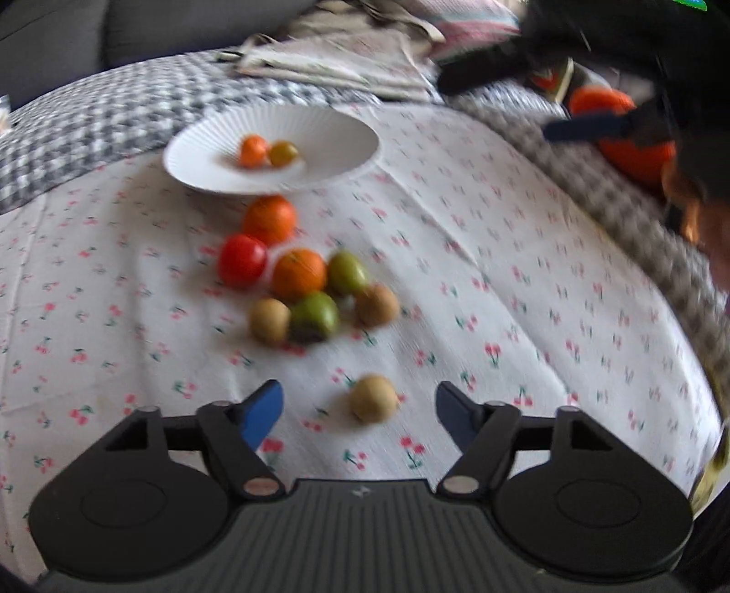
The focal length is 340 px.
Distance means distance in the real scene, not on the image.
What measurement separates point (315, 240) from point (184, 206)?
132 millimetres

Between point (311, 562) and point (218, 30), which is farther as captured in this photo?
point (218, 30)

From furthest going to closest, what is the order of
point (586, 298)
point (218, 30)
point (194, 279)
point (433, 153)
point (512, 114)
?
1. point (218, 30)
2. point (512, 114)
3. point (433, 153)
4. point (586, 298)
5. point (194, 279)

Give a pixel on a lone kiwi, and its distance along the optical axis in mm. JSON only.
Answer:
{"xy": [373, 398], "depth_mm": 173}

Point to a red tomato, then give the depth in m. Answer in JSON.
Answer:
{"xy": [242, 260], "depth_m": 0.218}

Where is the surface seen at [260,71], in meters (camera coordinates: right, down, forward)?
(-0.143, -0.338, 0.389)

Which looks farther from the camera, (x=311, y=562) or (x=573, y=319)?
(x=573, y=319)

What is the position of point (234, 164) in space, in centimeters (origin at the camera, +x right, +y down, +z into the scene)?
(-13.0, -14.7, 31.4)

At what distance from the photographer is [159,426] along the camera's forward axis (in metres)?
0.077

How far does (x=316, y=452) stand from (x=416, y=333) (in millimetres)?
101

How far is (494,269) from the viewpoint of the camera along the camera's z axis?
272 mm

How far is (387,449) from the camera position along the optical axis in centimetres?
17.2

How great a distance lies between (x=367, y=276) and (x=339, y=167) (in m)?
0.127

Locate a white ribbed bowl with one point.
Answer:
[329, 171]

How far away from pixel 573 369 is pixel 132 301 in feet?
1.087

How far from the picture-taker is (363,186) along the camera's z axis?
12.90 inches

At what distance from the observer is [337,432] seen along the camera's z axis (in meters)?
0.175

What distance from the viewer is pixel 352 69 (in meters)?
0.482

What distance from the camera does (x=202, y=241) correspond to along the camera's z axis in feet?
0.821

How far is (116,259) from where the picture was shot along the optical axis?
0.230 meters
